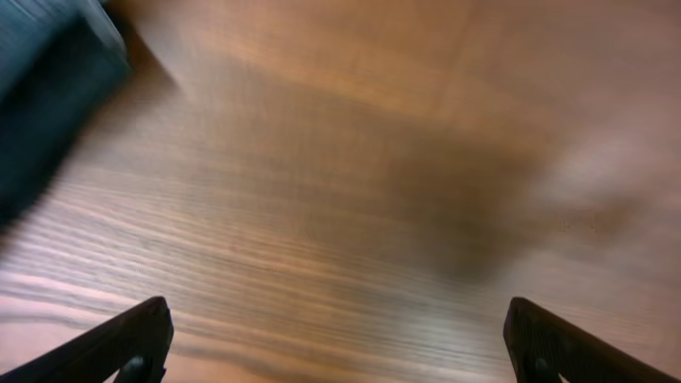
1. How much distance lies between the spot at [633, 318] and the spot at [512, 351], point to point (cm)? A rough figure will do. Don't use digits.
Forty-one centimetres.
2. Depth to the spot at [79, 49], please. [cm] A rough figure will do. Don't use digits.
Twenty centimetres.
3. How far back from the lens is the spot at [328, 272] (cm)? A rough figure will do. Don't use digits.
Thirty centimetres.
